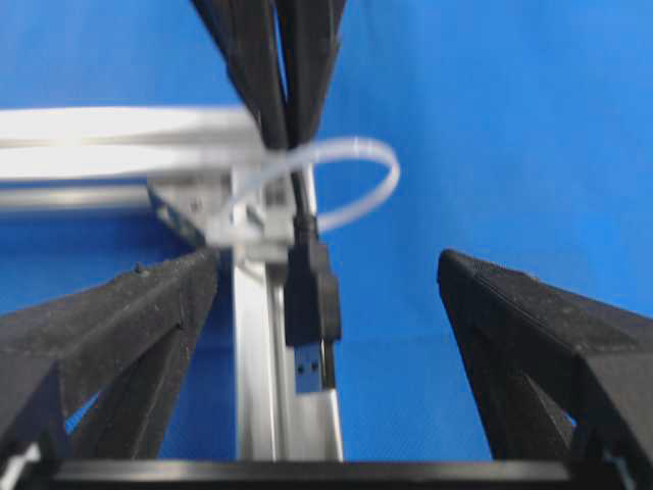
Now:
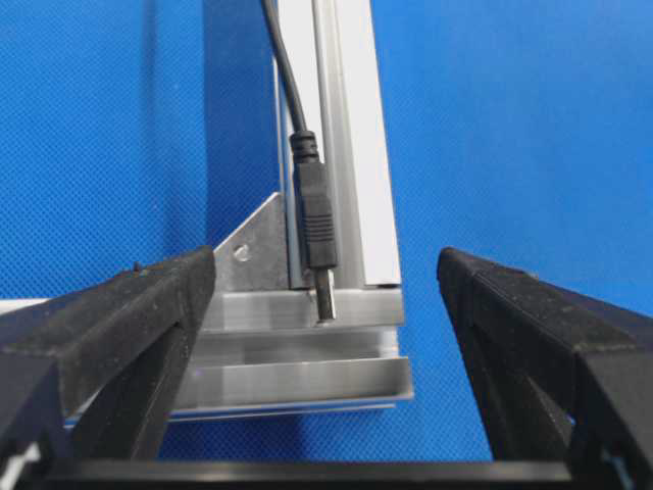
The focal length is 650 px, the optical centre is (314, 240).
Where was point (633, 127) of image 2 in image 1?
out of view
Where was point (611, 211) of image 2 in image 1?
out of view
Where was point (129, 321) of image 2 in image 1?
on the gripper
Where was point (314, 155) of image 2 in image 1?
moved
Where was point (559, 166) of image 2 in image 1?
out of view
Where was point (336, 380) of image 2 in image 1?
out of view
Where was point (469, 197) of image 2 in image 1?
out of view
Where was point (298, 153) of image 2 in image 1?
moved
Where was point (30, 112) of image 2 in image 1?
out of view
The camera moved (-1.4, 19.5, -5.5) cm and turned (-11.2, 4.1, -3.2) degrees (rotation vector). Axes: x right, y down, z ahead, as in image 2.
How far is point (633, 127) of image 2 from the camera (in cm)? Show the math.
In image 1: out of view, so can't triangulate
Depth by eye: about 24.4 cm
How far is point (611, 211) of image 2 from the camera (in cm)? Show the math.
In image 1: out of view, so can't triangulate
Depth by eye: about 23.0 cm
